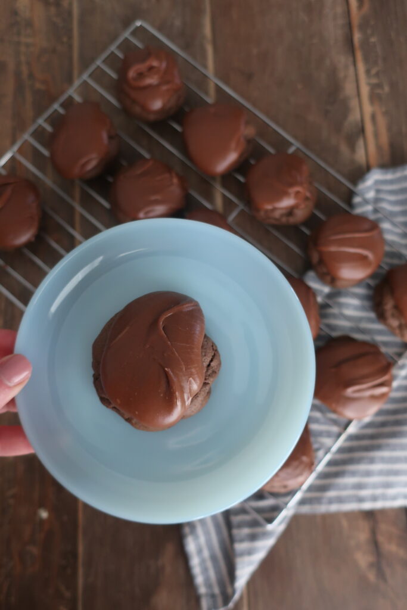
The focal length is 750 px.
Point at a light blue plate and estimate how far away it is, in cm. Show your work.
Position in the image: (238, 391)
Opposite edges: (126, 516), (211, 226)
Span in the image = sqrt((211 - 126)^2 + (516 - 226)^2) = 302 px
Real span ≈ 15.8 cm
Depth = focal length * real span / span in the image = 750 * 15.8 / 302 = 39.2 cm
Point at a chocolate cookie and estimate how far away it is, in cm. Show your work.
Position in the image: (155, 361)
Opposite edges: (137, 427), (174, 293)
Span in the image = sqrt((174 - 137)^2 + (427 - 293)^2) = 139 px
Real span ≈ 6.8 cm
Depth = focal length * real span / span in the image = 750 * 6.8 / 139 = 36.7 cm
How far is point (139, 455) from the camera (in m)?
0.39
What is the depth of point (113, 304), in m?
0.41
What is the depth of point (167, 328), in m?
0.37
